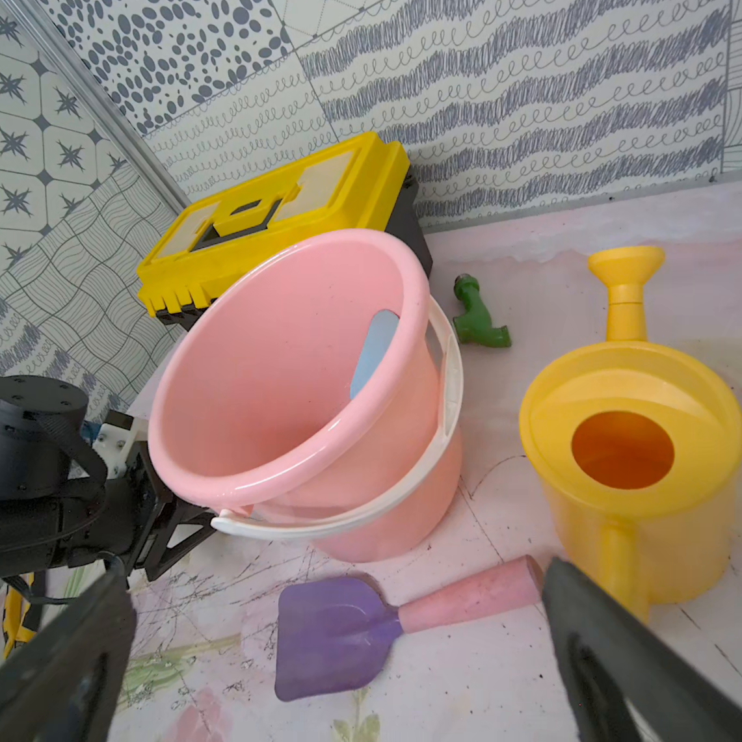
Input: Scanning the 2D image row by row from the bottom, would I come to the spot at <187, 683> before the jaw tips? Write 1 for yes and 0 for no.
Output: 1
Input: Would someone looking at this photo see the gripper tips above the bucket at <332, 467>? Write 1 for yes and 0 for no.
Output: 0
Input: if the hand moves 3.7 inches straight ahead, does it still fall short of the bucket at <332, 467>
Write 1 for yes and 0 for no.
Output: 1
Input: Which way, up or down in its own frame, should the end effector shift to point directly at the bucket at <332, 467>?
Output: down
